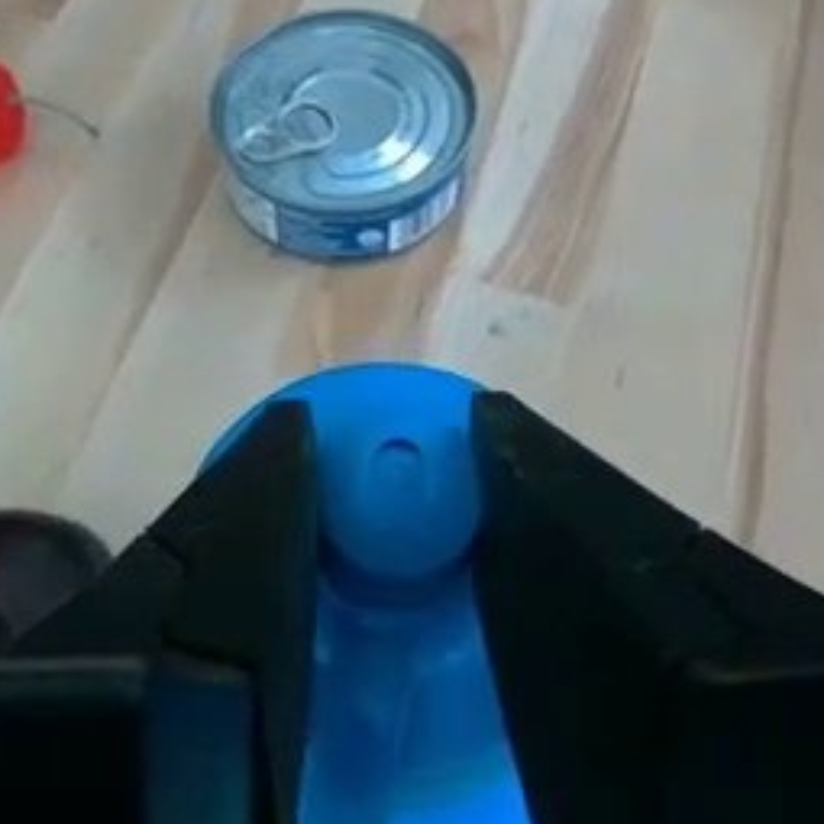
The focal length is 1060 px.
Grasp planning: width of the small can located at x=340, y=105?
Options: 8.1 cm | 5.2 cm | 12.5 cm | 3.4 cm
8.1 cm
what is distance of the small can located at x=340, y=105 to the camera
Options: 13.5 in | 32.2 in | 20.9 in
13.5 in
